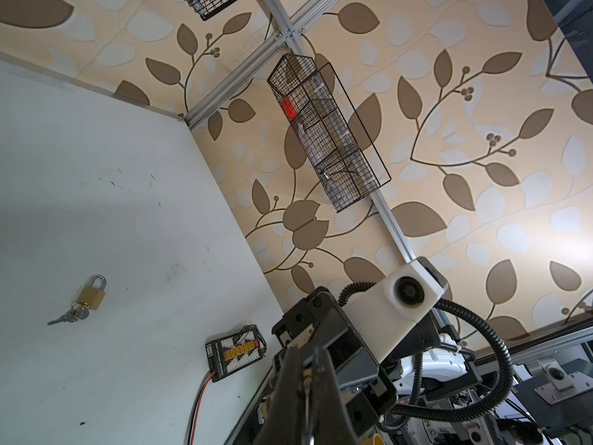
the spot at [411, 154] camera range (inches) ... 26.2
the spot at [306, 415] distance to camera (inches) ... 3.0
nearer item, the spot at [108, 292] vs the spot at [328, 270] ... spot at [108, 292]
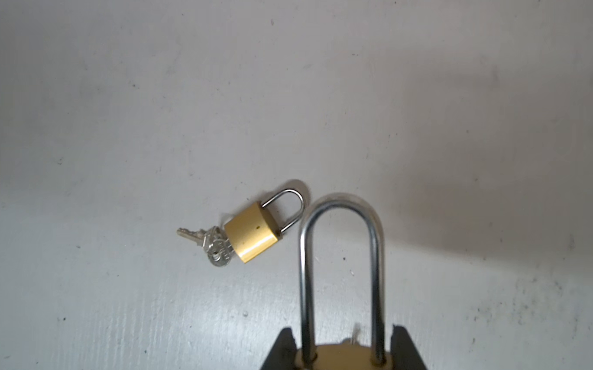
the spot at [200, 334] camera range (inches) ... 7.5
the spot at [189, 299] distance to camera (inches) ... 7.6
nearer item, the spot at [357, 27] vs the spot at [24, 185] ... spot at [357, 27]
